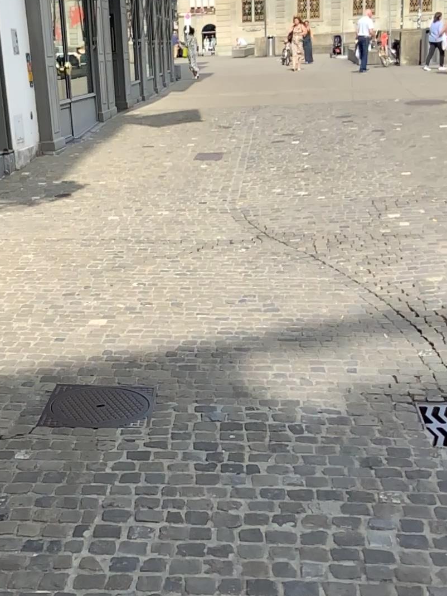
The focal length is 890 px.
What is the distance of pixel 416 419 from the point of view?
404 centimetres

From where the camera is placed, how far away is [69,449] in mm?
3691

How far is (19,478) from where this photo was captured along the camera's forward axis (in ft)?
11.2

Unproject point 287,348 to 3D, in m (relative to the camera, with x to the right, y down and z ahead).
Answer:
(0.35, 0.29, 4.94)

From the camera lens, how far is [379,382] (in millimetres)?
4502

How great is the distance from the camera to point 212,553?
2944 mm

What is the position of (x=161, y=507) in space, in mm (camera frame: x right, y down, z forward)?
(-226, 774, 3237)

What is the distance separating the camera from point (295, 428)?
3947 mm

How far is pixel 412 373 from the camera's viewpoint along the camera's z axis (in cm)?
461

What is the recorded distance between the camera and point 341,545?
9.83 ft

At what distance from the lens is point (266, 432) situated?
3.90 m
